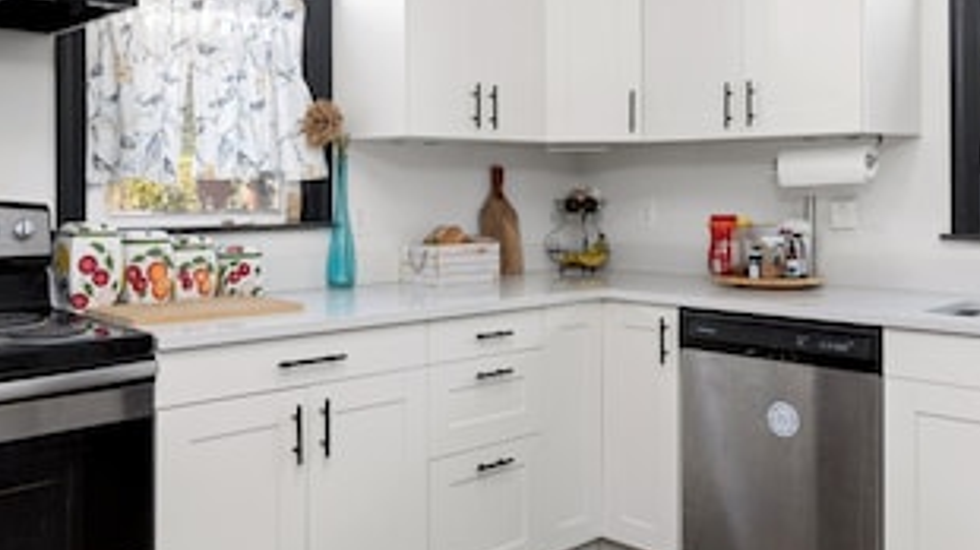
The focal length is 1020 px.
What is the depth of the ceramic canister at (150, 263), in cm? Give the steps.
Endpoints: (147, 231), (147, 304)
True size ≈ 18.9 cm
Size in pixels = 304 - 231 = 73 px
Distance from the camera = focal length · true size / size in pixels = 1020 · 18.9 / 73 = 264.1 cm
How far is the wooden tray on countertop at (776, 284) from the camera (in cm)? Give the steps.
Endpoints: (714, 282), (824, 283)
True size ≈ 34.3 cm
Size in pixels = √((824 - 714)² + (283 - 282)²) = 110 px
Distance from the camera = focal length · true size / size in pixels = 1020 · 34.3 / 110 = 318.1 cm
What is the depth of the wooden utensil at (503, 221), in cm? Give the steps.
Endpoints: (491, 165), (508, 278)
True size ≈ 42.5 cm
Size in pixels = √((508 - 491)² + (278 - 165)²) = 114 px
Distance from the camera = focal length · true size / size in pixels = 1020 · 42.5 / 114 = 380.3 cm
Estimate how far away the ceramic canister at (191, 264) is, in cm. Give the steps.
Endpoints: (192, 236), (192, 300)
True size ≈ 17.3 cm
Size in pixels = 300 - 236 = 64 px
Distance from the camera = focal length · true size / size in pixels = 1020 · 17.3 / 64 = 275.7 cm
